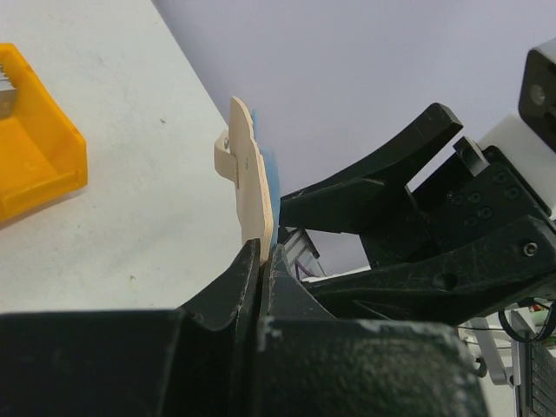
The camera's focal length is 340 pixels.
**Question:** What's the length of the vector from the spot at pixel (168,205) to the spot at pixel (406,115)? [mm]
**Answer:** 499 millimetres

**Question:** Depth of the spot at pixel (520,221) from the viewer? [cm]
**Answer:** 14 centimetres

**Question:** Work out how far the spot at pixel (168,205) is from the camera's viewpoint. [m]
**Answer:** 0.59 metres

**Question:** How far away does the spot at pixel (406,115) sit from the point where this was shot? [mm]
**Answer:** 693 millimetres

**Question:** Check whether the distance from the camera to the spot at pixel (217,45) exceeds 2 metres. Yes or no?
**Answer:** No

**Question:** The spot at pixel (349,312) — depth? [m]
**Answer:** 0.17 metres

